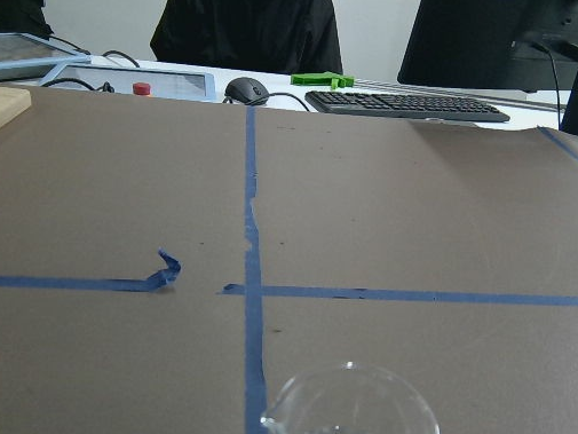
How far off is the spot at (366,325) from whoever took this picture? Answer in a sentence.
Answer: Seen from the camera, the spot at (366,325) lies at a depth of 30.0 cm.
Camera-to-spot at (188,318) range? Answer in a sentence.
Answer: The spot at (188,318) has a depth from the camera of 28.9 cm.
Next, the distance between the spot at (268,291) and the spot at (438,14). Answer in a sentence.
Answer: The distance from the spot at (268,291) to the spot at (438,14) is 53.4 cm.
